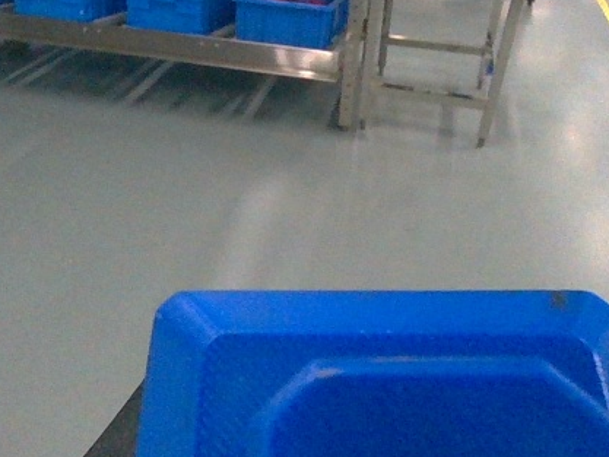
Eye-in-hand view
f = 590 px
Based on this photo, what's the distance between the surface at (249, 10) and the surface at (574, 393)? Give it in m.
2.135 m.

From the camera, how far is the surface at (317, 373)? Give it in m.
0.061 m.

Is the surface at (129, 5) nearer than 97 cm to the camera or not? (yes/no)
No.

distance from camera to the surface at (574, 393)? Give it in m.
0.063 m.

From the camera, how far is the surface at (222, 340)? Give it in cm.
7.1 cm.

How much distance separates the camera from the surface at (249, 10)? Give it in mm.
2037 mm.

